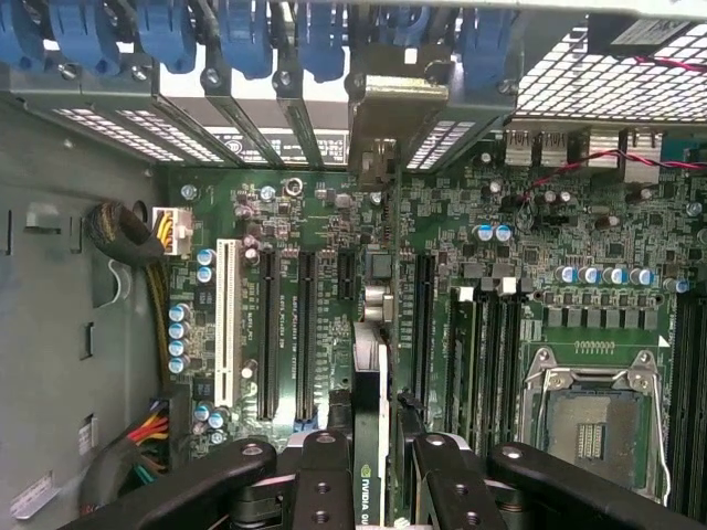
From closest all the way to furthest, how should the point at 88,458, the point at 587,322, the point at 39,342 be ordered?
the point at 39,342
the point at 88,458
the point at 587,322

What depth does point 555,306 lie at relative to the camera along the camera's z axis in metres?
0.233

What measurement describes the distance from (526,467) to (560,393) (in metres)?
0.162

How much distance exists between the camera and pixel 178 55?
11.2cm

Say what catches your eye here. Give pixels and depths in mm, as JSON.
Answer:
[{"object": "green motherboard", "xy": [552, 221], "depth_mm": 221}, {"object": "gpu", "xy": [370, 424], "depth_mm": 133}]

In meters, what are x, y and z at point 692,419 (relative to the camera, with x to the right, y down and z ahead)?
(0.185, 0.081, 0.235)

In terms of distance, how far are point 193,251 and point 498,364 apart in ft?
0.570

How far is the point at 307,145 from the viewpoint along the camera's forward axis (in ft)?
0.600

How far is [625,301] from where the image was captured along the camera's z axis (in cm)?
23.3

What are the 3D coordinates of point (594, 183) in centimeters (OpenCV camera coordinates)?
(12.9, -4.6, 23.0)

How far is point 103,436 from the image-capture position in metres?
0.187

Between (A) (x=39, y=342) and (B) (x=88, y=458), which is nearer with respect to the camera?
(A) (x=39, y=342)

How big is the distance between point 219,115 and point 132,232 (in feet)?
0.249

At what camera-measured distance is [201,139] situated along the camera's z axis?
173mm

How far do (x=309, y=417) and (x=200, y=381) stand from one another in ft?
0.202

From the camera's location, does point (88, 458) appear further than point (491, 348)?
No

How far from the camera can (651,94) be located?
159 mm

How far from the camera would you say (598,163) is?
0.659ft
